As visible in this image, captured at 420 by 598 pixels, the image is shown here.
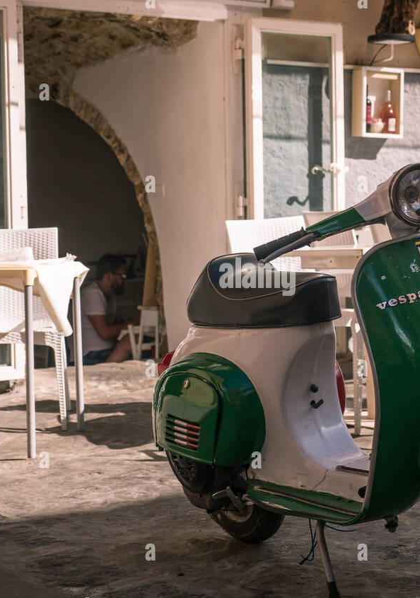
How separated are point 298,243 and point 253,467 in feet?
1.91

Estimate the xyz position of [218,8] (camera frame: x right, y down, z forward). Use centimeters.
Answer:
(5, -187, 656)

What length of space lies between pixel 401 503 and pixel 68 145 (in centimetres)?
940

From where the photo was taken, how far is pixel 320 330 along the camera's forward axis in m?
2.57

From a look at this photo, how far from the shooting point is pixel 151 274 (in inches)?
325

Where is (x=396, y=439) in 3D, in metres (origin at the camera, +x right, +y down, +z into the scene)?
(0.41, 0.31, 2.21)

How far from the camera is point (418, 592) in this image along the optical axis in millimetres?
2506

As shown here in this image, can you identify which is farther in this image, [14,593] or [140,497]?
[140,497]

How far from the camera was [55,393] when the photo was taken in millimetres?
5827

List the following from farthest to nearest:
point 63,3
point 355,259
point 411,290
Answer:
point 63,3 → point 355,259 → point 411,290

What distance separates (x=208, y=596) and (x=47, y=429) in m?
2.35

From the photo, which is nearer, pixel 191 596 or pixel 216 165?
pixel 191 596

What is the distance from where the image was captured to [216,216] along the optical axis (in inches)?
271

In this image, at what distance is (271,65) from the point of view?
6.63m

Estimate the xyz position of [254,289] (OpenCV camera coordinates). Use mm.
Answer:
(114, -23, 2590)

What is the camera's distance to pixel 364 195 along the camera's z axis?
7.04 meters

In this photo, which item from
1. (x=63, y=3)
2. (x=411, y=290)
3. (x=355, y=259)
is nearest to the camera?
(x=411, y=290)

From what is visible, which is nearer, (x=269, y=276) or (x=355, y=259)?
(x=269, y=276)

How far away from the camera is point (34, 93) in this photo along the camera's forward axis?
9932mm

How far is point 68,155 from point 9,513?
26.8ft

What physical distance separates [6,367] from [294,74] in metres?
2.68

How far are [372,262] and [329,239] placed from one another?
11.2 ft

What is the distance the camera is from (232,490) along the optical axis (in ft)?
8.56
